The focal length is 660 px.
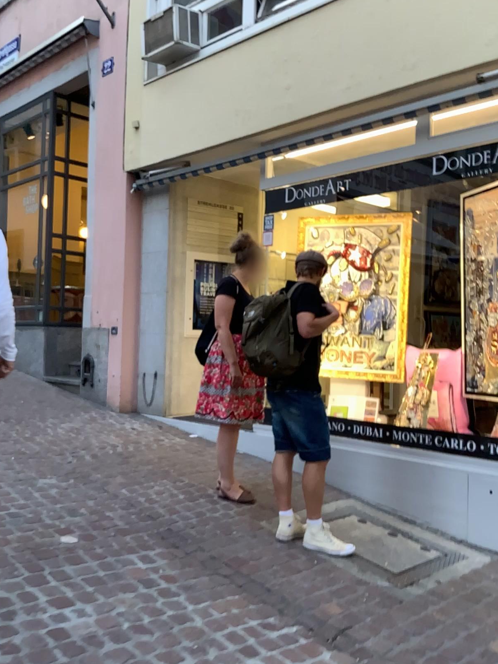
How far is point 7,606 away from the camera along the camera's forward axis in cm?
264

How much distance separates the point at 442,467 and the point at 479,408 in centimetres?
71

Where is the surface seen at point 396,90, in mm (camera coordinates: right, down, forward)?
(963, -1577, 4277)

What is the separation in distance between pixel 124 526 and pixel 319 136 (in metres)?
2.99

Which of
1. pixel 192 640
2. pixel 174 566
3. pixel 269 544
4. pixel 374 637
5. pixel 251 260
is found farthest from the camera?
pixel 251 260

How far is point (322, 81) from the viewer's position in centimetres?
468

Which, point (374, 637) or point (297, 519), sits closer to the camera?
point (374, 637)

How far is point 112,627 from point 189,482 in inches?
74.8

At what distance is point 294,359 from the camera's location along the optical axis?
3.70m

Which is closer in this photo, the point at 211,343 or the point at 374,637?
the point at 374,637

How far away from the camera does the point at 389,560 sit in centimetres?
363

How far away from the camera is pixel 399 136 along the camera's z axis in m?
4.47

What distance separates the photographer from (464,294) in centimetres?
473

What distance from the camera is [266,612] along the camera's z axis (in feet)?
9.62

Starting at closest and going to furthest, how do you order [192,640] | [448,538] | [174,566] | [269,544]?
[192,640] → [174,566] → [269,544] → [448,538]

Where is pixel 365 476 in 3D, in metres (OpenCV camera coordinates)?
(0.81, 1.00, 4.59)

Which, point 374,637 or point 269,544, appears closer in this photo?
point 374,637

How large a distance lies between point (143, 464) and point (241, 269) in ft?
5.24

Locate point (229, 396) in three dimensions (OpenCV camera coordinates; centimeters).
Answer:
(-12, 41, 426)

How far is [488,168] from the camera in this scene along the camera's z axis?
161 inches

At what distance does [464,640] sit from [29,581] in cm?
190

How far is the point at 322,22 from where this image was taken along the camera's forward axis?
15.3 feet

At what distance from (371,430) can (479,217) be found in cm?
168
